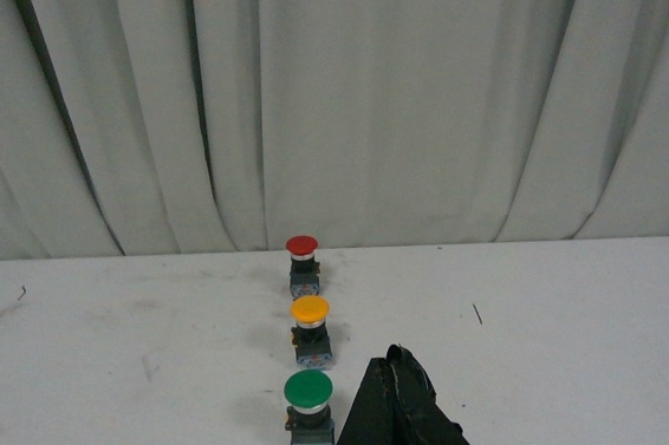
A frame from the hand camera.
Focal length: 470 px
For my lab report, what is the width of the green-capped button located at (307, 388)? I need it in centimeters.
3.7 centimeters, roughly.
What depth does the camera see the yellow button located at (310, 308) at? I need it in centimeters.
The yellow button located at (310, 308) sits about 45.2 centimeters away.
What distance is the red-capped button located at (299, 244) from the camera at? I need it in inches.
21.9 inches, roughly.
